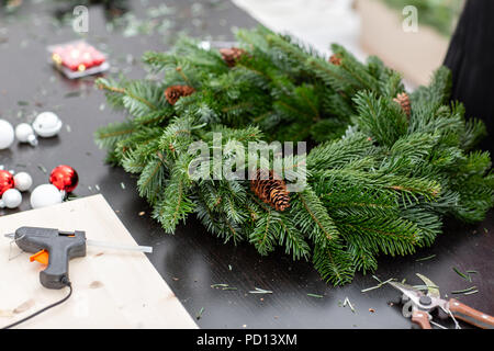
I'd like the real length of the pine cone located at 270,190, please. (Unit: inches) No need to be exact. 3 in.
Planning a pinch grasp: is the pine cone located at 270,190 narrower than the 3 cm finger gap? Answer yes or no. No.
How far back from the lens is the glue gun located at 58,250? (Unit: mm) 1193 mm.
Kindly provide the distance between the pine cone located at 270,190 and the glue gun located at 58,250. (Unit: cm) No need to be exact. 32 cm.
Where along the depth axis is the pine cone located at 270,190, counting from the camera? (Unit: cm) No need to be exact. 125 cm.
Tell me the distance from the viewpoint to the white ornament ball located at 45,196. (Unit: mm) 1336 mm.
